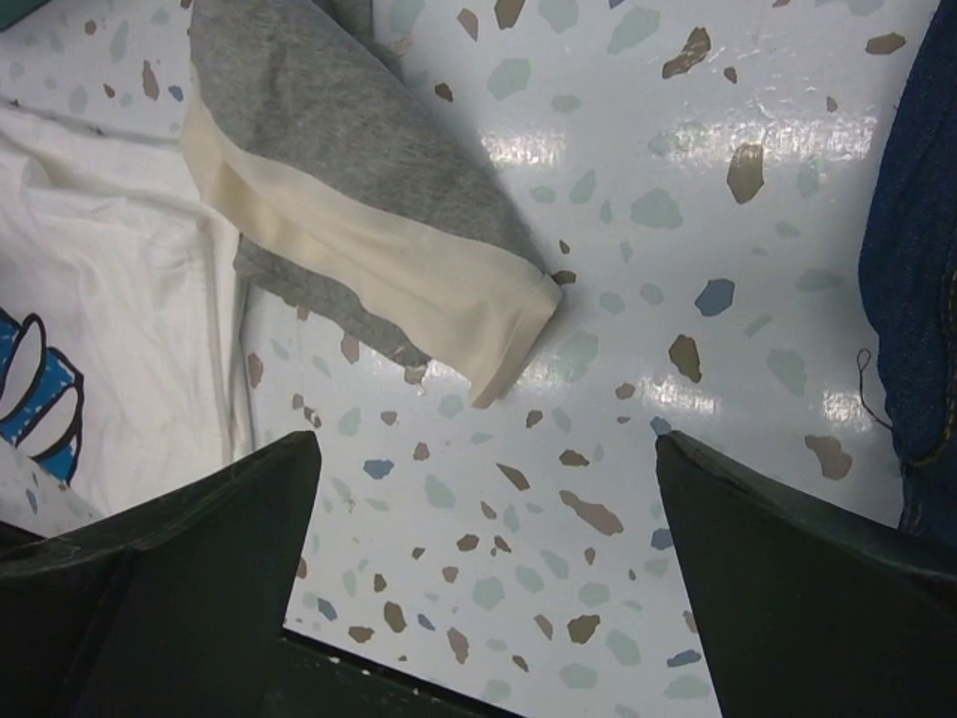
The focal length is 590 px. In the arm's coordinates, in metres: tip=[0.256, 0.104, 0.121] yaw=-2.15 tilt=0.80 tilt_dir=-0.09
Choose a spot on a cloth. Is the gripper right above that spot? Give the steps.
Cloth: at (370, 223)
Where the gripper would land: (601, 366)
Gap right in the image ~ -0.095 m
Gap up in the image ~ 0.059 m
Image right, in the arm's axes = (cos(yaw), sin(yaw)) = (cos(-2.15), sin(-2.15)) = (-0.547, -0.837)
Image up, in the arm's axes = (-sin(yaw), cos(yaw)) = (0.837, -0.547)
Move = gap right * image right + gap up * image up = -0.095 * (-0.547, -0.837) + 0.059 * (0.837, -0.547) = (0.101, 0.047) m
Goal = tip + move = (0.256, 0.104) + (0.101, 0.047) = (0.357, 0.151) m
Distance to move = sqrt(0.101**2 + 0.047**2) = 0.111 m
Lined up (within 0.02 m)? 0.111 >= 0.02, so no
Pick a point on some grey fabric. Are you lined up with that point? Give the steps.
Grey fabric: at (296, 93)
Where the gripper would land: (601, 366)
Gap right in the image ~ -0.111 m
Gap up in the image ~ 0.108 m
Image right, in the arm's axes = (cos(yaw), sin(yaw)) = (cos(-2.15), sin(-2.15)) = (-0.547, -0.837)
Image up, in the arm's axes = (-sin(yaw), cos(yaw)) = (0.837, -0.547)
Move = gap right * image right + gap up * image up = -0.111 * (-0.547, -0.837) + 0.108 * (0.837, -0.547) = (0.151, 0.034) m
Goal = tip + move = (0.256, 0.104) + (0.151, 0.034) = (0.407, 0.138) m
Distance to move = sqrt(0.151**2 + 0.034**2) = 0.155 m
Lined up (within 0.02 m)? 0.155 >= 0.02, so no
